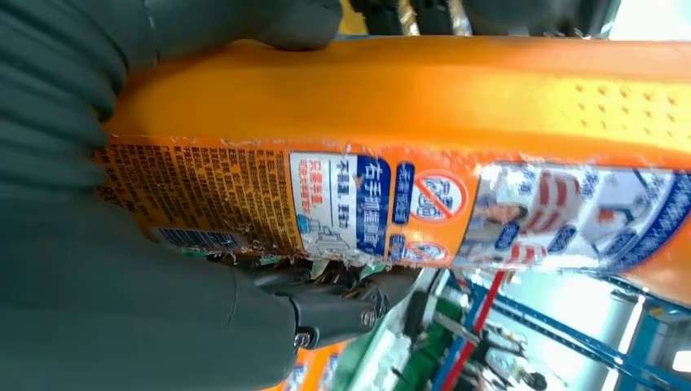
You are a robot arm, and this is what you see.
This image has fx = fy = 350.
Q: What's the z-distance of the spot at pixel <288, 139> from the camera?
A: about 91 millimetres
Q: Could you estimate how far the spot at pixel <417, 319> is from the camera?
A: about 911 millimetres
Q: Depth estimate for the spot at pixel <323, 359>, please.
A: about 441 millimetres
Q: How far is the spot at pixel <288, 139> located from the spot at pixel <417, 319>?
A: about 907 millimetres
